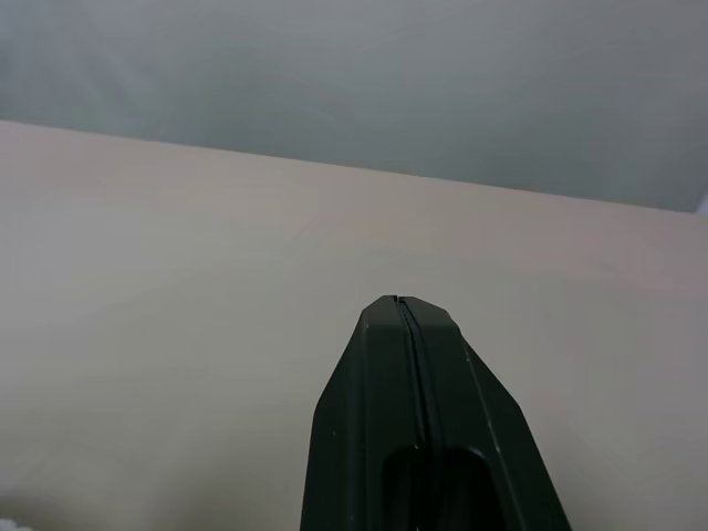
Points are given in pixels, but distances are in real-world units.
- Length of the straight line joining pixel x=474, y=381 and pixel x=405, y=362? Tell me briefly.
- Straight-line distance, pixel x=474, y=381 to pixel x=405, y=362: 1.1 centimetres.
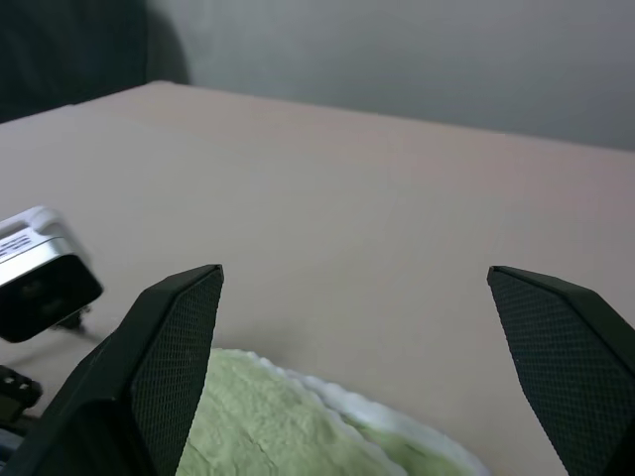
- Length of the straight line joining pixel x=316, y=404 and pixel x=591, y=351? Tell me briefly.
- Straight-line distance, pixel x=316, y=404 to pixel x=591, y=351: 13.9 centimetres.
